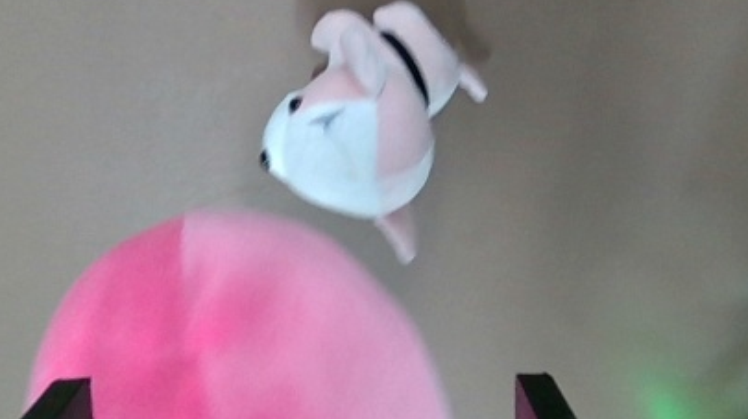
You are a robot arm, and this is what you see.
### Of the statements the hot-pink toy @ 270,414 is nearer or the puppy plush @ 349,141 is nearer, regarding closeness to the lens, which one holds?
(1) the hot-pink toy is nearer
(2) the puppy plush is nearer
1

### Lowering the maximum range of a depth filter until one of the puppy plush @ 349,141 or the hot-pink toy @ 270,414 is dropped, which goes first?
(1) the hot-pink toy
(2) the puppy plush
2

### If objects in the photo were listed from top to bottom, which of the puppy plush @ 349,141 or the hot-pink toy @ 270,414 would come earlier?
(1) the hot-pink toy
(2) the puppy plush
2

